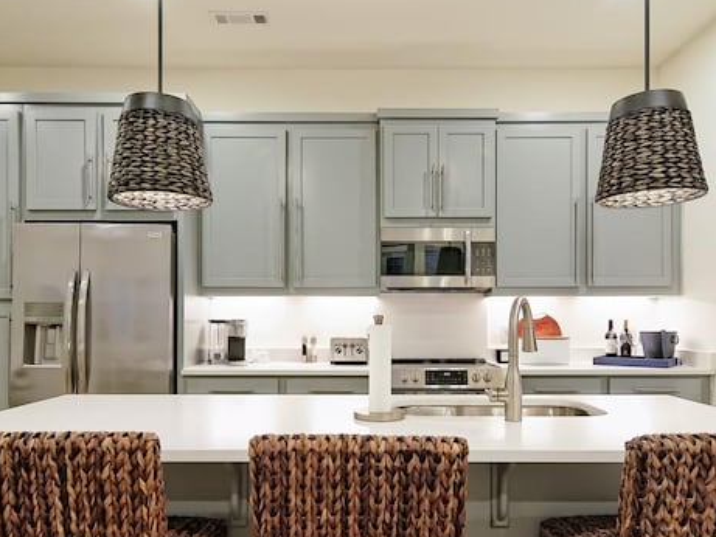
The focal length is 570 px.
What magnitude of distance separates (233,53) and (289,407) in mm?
2711

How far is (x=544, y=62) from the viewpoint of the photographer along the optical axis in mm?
3951

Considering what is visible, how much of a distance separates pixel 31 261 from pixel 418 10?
8.59 feet

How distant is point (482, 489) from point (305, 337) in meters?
2.32

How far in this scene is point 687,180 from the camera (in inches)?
60.2

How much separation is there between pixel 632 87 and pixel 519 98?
31.2 inches

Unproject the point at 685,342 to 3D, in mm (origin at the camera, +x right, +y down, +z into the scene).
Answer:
(2098, 473, 3593)

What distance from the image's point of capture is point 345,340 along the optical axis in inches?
143

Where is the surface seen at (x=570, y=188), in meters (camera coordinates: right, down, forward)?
(1.38, -0.52, 3.68)

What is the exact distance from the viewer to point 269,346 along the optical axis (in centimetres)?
397

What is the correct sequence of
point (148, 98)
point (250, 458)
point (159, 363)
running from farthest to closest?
point (159, 363) → point (148, 98) → point (250, 458)

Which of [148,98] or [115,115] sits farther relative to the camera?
[115,115]

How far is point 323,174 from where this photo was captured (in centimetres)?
371

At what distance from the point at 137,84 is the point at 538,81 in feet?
9.26

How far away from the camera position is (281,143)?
12.2 feet

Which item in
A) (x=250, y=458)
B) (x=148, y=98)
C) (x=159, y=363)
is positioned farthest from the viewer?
(x=159, y=363)

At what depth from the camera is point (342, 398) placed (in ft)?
7.29

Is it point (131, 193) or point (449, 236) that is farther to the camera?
point (449, 236)

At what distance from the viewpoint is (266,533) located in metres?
1.16

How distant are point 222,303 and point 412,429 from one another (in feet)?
8.73

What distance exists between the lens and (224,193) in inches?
145

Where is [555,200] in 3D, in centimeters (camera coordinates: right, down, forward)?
(128, -43, 368)

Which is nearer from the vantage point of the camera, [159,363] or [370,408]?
[370,408]
